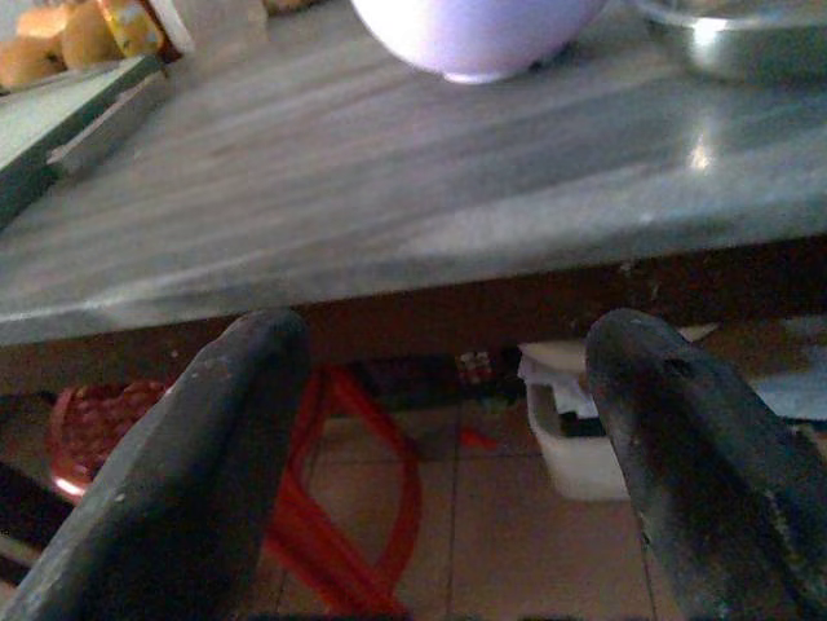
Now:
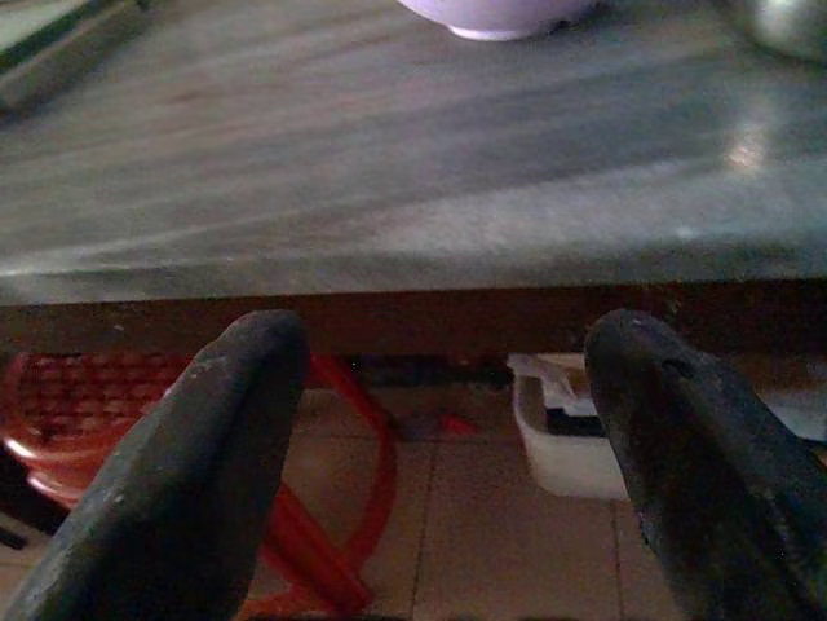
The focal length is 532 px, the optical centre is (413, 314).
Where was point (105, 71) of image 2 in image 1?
[146, 135]
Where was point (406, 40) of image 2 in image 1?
[408, 88]
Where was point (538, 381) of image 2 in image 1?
[549, 388]
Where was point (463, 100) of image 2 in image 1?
[463, 133]
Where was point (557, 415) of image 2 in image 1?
[571, 419]
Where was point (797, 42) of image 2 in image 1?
[722, 67]
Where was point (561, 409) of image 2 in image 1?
[574, 412]
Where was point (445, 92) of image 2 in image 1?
[447, 128]
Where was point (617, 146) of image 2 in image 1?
[589, 158]
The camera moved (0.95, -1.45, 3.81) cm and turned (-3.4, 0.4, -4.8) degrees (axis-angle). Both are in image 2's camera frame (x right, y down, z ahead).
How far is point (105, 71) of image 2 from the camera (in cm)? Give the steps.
In image 1: (146, 135)
Lens distortion: small
Without the rotation = (146, 135) rotated by (3.4, -0.4, 4.8) degrees = (153, 76)
Parallax in x = 153 - 105 = 48 px
Pixels from centre = 153 - 413 = -260 px
Depth = (focal length × move right - pixels from centre × move ahead) / parallax = (532 × 0.95 - (-260) × 3.81) / 48 = (505.4 - (-990.6)) / 48 = 1496 / 48 = 31.2 cm
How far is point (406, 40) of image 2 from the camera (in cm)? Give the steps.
In image 1: (408, 88)
Lens distortion: small
Without the rotation = (408, 88) rotated by (3.4, -0.4, 4.8) degrees = (425, 50)
Parallax in x = 425 - 406 = 19 px
Pixels from centre = 425 - 413 = 12 px
Depth = (focal length × move right - pixels from centre × move ahead) / parallax = (532 × 0.95 - 12 × 3.81) / 19 = (505.4 - 45.72) / 19 = 459.68 / 19 = 24.2 cm
